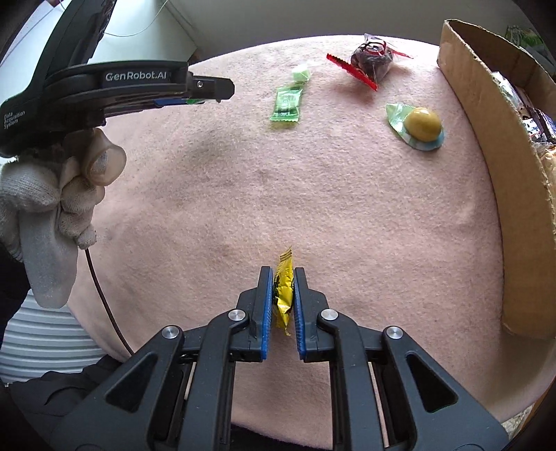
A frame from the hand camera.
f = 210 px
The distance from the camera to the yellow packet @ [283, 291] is 10 cm.
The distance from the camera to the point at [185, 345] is 6 cm.
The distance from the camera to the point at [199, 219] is 17 cm.
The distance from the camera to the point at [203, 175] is 18 cm.
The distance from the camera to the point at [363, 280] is 12 cm.
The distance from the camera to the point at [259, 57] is 21 cm.
